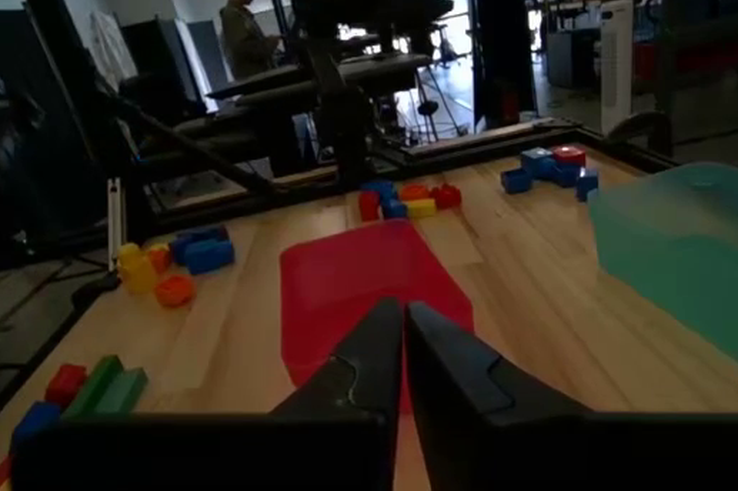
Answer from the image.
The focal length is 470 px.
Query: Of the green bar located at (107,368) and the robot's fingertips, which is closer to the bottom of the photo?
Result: The green bar located at (107,368).
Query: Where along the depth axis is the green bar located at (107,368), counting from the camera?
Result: 397 millimetres.
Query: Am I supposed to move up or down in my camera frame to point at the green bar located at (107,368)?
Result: Down.
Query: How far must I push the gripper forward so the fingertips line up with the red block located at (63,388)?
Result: 211 millimetres.
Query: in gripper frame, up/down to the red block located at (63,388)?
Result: 191 millimetres down.
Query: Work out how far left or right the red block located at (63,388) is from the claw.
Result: 255 millimetres left.
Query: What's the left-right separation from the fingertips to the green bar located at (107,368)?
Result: 231 millimetres left.
